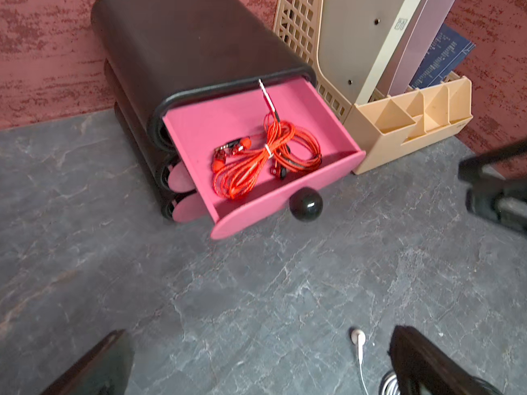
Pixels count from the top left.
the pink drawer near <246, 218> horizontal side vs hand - left
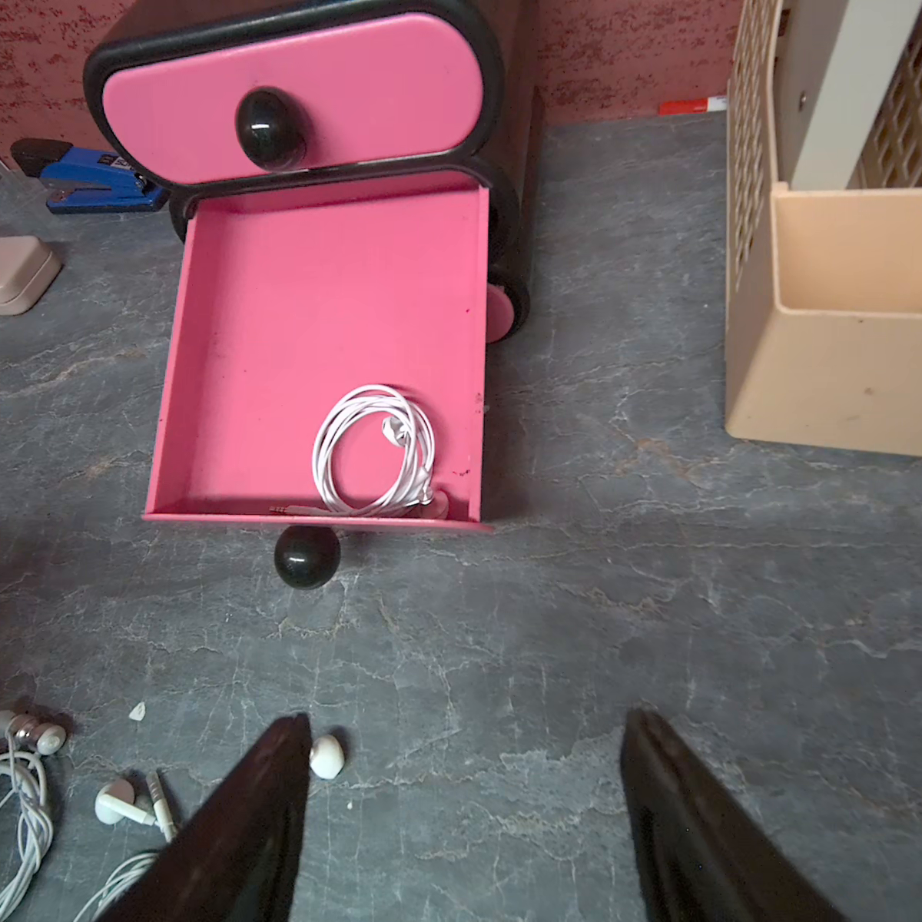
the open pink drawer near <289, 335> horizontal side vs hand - left
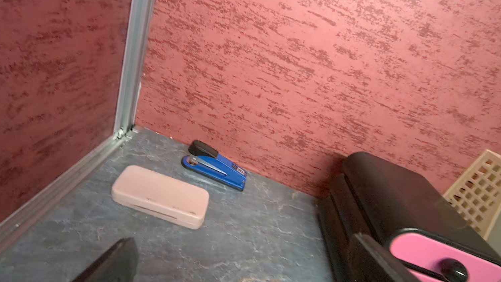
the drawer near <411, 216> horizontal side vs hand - right
